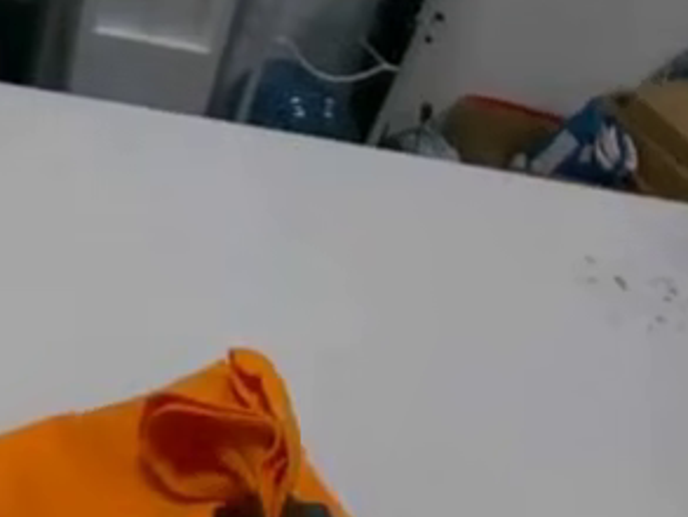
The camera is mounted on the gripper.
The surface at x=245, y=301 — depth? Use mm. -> 453mm
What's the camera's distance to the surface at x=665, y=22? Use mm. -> 2349mm
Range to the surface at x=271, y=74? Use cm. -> 187cm
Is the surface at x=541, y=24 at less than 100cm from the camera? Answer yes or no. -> no
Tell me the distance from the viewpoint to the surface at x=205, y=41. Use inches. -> 63in
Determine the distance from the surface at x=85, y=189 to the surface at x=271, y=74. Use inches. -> 57in
